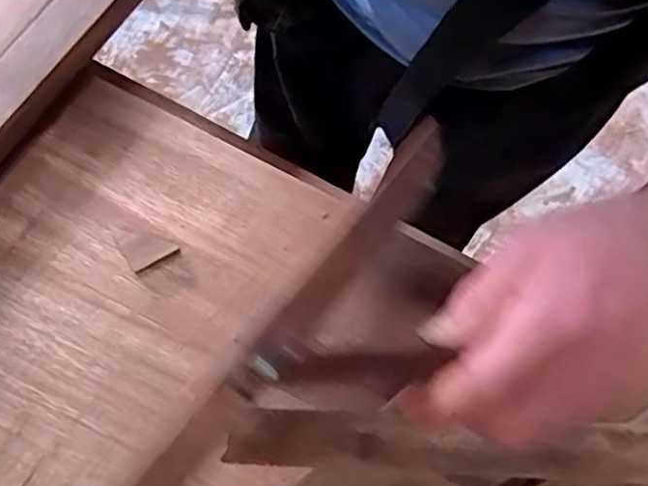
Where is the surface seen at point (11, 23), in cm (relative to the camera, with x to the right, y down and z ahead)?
(-19.6, -13.6, 37.2)

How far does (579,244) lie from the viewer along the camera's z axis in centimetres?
26.6

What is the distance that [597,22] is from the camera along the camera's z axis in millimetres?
384

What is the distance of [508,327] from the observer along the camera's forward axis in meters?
0.261

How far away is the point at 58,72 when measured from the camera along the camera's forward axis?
376 mm

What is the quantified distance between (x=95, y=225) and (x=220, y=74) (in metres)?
0.944

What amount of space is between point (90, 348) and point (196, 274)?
0.078 metres

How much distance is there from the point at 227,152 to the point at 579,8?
0.217 meters

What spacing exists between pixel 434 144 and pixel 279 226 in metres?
0.126

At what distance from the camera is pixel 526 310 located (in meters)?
0.261

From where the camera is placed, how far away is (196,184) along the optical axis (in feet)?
1.317

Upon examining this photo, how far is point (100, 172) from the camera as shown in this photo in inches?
15.40

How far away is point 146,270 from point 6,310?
0.088 meters

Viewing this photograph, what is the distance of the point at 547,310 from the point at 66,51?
1.007 ft

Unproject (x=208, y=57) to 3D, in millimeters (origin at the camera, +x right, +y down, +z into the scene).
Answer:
(-248, -380, 1282)

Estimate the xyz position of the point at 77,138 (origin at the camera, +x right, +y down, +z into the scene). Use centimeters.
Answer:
(-16.1, -6.7, 39.2)

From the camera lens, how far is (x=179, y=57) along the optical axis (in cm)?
127.3

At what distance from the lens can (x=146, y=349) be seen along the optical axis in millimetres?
373
